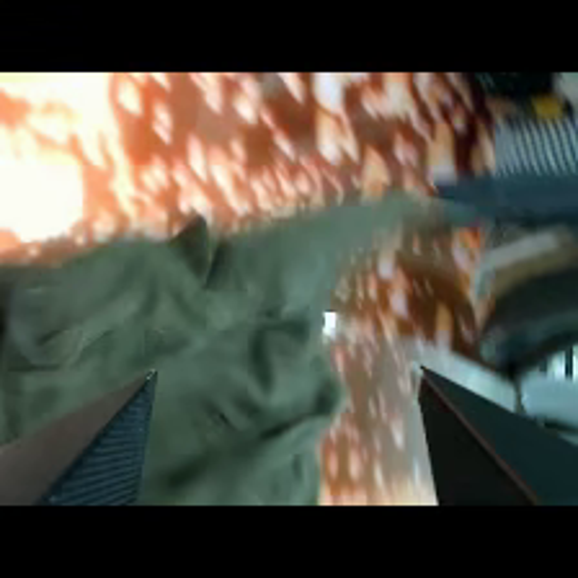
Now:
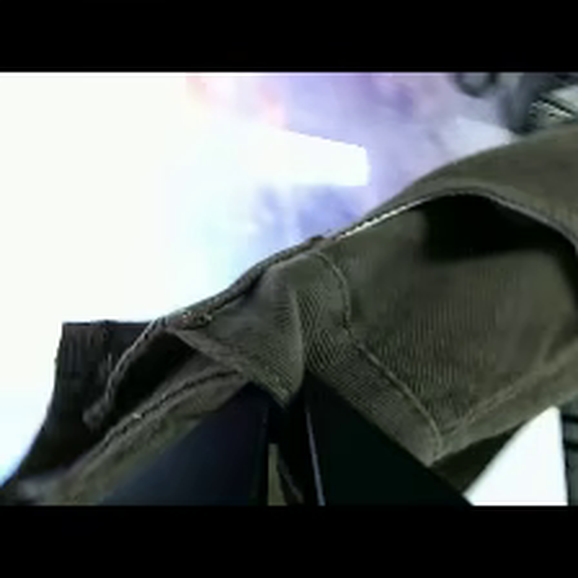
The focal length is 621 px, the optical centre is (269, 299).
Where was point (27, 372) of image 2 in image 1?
out of view
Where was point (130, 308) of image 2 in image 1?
out of view
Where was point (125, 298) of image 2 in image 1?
out of view
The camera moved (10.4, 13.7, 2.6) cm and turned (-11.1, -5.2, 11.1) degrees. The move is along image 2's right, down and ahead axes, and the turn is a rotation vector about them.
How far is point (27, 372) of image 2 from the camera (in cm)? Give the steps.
Match in image 1: out of view, so can't triangulate
Depth: about 39.1 cm
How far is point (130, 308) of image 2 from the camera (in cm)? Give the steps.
Match in image 1: out of view, so can't triangulate
Depth: about 44.8 cm
